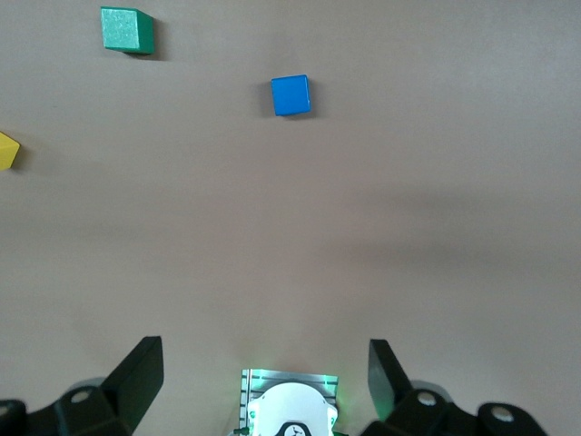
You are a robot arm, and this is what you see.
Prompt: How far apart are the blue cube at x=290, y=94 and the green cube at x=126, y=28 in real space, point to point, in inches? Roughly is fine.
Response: Roughly 9 inches

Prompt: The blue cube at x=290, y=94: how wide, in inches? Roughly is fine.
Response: Roughly 2 inches

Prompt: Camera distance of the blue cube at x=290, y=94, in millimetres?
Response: Roughly 485 millimetres

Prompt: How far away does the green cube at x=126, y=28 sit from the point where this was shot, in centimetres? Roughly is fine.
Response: Roughly 46 centimetres

